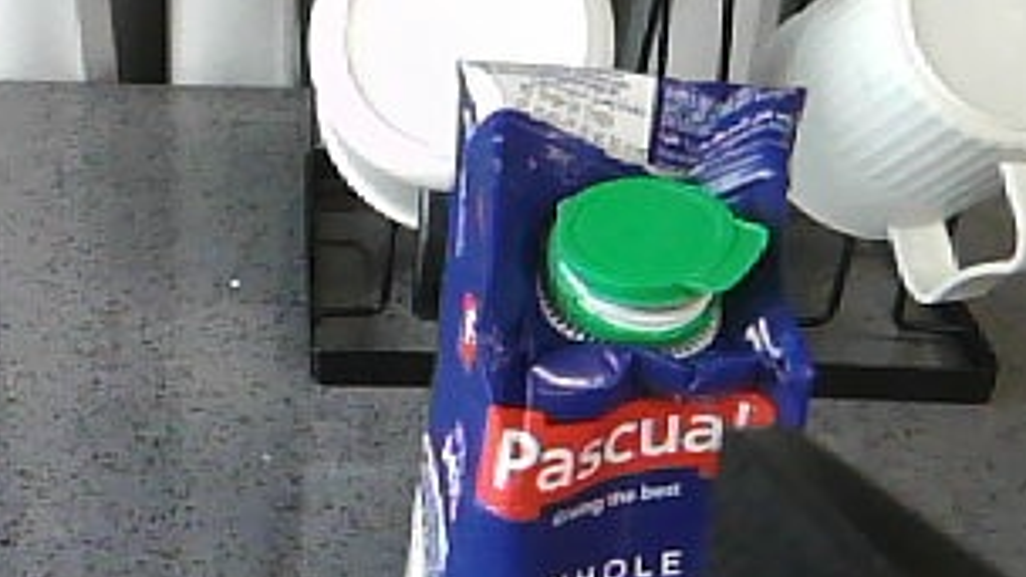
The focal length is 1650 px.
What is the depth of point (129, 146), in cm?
67.1
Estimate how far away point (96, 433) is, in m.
0.523
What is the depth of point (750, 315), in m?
0.277
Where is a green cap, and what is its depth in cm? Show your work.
Pixel: (642, 244)
Edges: (552, 245), (745, 275)
Size in the image = √((745 − 552)² + (275 − 245)²) = 195 px
True size ≈ 3.2 cm
Depth = focal length × true size / size in the image = 1650 × 3.2 / 195 = 27.1 cm
